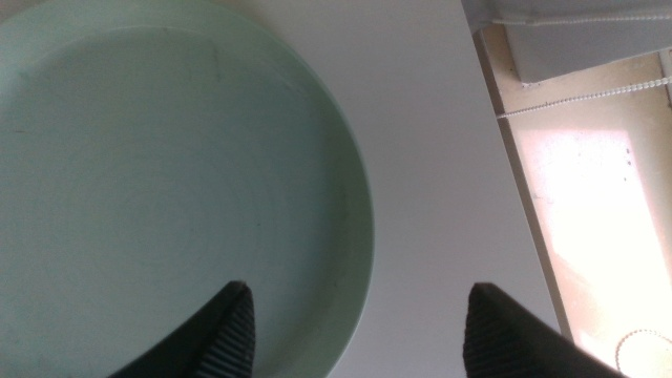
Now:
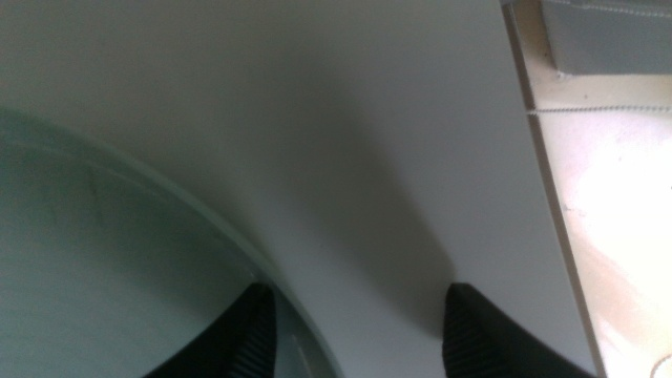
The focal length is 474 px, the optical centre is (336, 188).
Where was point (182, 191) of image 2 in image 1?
[270, 76]
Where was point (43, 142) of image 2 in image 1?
[184, 41]
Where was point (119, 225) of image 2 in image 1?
[227, 100]
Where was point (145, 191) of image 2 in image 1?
[246, 76]
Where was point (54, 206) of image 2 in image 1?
[185, 86]
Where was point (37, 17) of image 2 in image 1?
out of view
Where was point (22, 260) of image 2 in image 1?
[159, 125]
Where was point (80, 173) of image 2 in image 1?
[205, 63]
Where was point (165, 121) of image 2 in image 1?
[265, 27]
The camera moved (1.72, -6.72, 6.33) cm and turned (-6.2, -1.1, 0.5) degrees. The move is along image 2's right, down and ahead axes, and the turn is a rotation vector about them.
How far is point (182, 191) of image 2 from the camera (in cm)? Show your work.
In image 1: (270, 76)
Lens distortion: small
Corrected for the turn = (270, 76) rotated by (6.2, 1.1, -0.5) degrees = (276, 21)
Disparity in y = 21 - 191 = -170 px
Pixels from centre = 21 - 188 = -167 px
Depth = (focal length × move down - pixels from centre × move ahead) / disparity = (474 × (-6.72) - (-167) × 6.33) / (-170) = (-3185.28 - (-1057.11)) / (-170) = -2128.17 / (-170) = 12.5 cm
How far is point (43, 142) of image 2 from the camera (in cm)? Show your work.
In image 1: (184, 41)
Lens distortion: small
Corrected for the turn = (184, 41) rotated by (6.2, 1.1, -0.5) degrees = (186, -15)
Disparity in y = -15 - 142 = -157 px
Pixels from centre = -15 - 188 = -203 px
Depth = (focal length × move down - pixels from centre × move ahead) / disparity = (474 × (-6.72) - (-203) × 6.33) / (-157) = (-3185.28 - (-1284.99)) / (-157) = -1900.29 / (-157) = 12.1 cm
